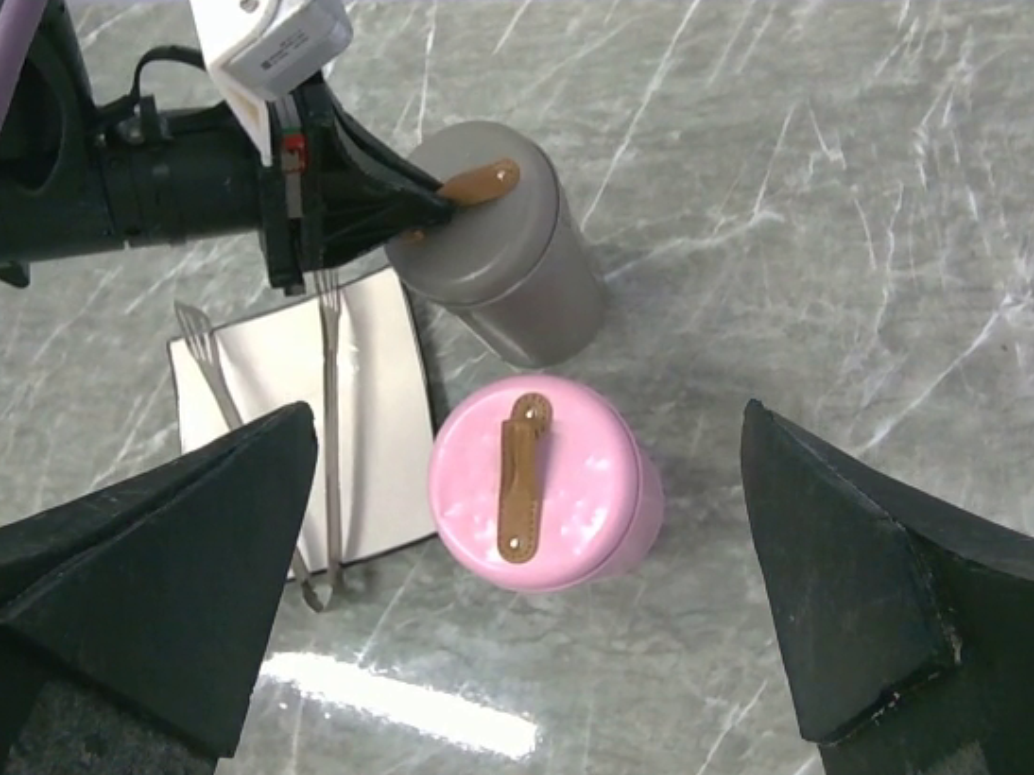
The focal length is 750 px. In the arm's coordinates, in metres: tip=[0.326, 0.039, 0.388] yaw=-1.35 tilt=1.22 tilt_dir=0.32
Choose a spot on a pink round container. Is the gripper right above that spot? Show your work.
Pink round container: at (603, 499)
Where the gripper would land: (686, 539)
Gap right in the image ≈ -0.025 m
Gap up in the image ≈ 0.009 m
Image right, in the arm's axes = (cos(yaw), sin(yaw)) = (cos(-1.35), sin(-1.35)) = (0.219, -0.976)
Image up, in the arm's axes = (-sin(yaw), cos(yaw)) = (0.976, 0.219)
Move = gap right × image right + gap up × image up = -0.025 × (0.219, -0.976) + 0.009 × (0.976, 0.219) = (0.003, 0.026) m
New position = tip + move = (0.326, 0.039) + (0.003, 0.026) = (0.329, 0.065) m
Distance to move = √(0.003² + 0.026²) = 0.026 m
Lined up (within 0.02 m)? 0.026 ≥ 0.02, so no
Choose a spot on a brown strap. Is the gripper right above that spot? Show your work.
Brown strap: at (520, 499)
Where the gripper would land: (686, 539)
Gap right in the image ≈ -0.065 m
Gap up in the image ≈ 0.008 m
Image right, in the arm's axes = (cos(yaw), sin(yaw)) = (cos(-1.35), sin(-1.35)) = (0.219, -0.976)
Image up, in the arm's axes = (-sin(yaw), cos(yaw)) = (0.976, 0.219)
Move = gap right × image right + gap up × image up = -0.065 × (0.219, -0.976) + 0.008 × (0.976, 0.219) = (-0.006, 0.065) m
New position = tip + move = (0.326, 0.039) + (-0.006, 0.065) = (0.320, 0.104) m
Distance to move = √((-0.006)² + 0.065²) = 0.065 m
Lined up (within 0.02 m)? 0.065 ≥ 0.02, so no
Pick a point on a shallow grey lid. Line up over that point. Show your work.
Shallow grey lid: at (469, 259)
Where the gripper would land: (686, 539)
Gap right in the image ≈ -0.094 m
Gap up in the image ≈ 0.137 m
Image right, in the arm's axes = (cos(yaw), sin(yaw)) = (cos(-1.35), sin(-1.35)) = (0.219, -0.976)
Image up, in the arm's axes = (-sin(yaw), cos(yaw)) = (0.976, 0.219)
Move = gap right × image right + gap up × image up = -0.094 × (0.219, -0.976) + 0.137 × (0.976, 0.219) = (0.113, 0.122) m
New position = tip + move = (0.326, 0.039) + (0.113, 0.122) = (0.439, 0.161) m
Distance to move = √(0.113² + 0.122²) = 0.166 m
Lined up already (within 0.02 m)? 0.166 ≥ 0.02, so no
